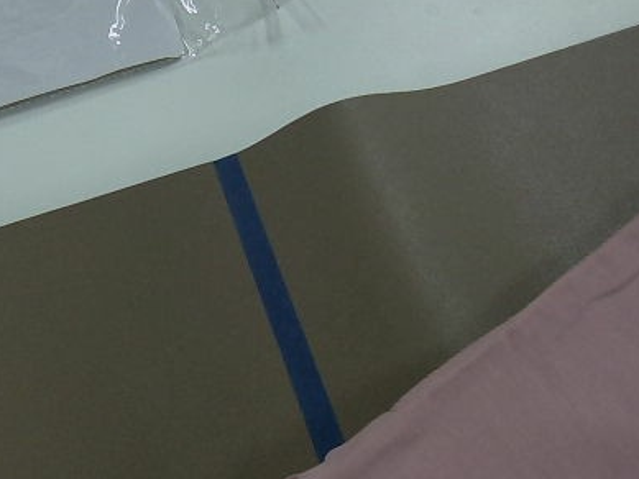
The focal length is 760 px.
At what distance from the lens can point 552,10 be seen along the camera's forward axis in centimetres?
48.7

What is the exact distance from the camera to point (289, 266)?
282mm

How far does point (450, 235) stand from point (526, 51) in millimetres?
227

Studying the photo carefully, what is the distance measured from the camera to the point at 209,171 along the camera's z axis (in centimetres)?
30.6

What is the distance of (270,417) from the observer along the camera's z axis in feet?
0.831

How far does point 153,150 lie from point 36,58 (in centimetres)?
11.1

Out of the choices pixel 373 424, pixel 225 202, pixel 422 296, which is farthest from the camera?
pixel 225 202

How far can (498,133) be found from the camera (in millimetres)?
309

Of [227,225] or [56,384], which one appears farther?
[227,225]

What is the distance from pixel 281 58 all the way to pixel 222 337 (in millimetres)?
254

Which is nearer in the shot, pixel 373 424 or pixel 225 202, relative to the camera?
pixel 373 424

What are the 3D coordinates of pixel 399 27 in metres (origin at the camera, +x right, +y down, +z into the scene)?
(0.049, -0.130, 0.485)

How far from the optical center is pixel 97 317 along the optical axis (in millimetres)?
274

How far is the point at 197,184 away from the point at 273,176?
0.030 m

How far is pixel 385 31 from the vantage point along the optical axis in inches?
19.07

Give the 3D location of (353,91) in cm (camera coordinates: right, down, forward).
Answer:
(2.0, -8.7, 46.1)

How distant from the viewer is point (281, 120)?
0.452m

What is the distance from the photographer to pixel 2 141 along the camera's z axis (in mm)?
451

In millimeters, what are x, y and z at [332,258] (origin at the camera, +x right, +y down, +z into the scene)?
(5, 7, 283)

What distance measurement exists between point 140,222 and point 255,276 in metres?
0.053

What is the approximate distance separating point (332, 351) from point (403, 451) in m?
0.042

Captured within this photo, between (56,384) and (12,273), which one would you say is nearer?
(56,384)

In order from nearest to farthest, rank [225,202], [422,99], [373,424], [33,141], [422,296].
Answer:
[373,424]
[422,296]
[225,202]
[422,99]
[33,141]
